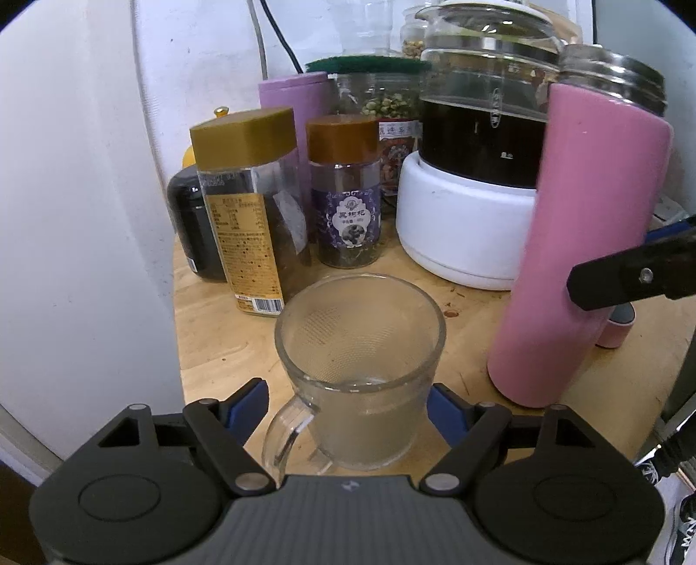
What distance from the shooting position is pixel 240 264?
8.97 inches

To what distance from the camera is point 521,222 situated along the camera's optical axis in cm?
21.7

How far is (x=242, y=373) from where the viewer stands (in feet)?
0.72

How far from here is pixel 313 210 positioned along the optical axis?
288mm

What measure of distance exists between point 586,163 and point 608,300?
5.3 centimetres

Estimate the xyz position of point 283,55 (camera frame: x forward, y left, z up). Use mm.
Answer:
(346, 90, 353)

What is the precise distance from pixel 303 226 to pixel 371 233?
70 mm

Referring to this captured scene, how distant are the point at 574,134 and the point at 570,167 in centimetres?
1.4

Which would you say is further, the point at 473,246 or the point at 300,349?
the point at 473,246

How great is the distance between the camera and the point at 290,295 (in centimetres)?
25.3

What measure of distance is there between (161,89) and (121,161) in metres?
0.11

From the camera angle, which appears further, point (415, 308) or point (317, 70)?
point (317, 70)

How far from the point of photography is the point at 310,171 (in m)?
0.27

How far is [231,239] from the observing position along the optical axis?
214 mm

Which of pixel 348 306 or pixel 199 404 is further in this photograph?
pixel 348 306

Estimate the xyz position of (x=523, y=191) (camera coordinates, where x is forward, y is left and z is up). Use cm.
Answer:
(21.3, -13.4, 9.0)

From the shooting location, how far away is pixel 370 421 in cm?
11.4
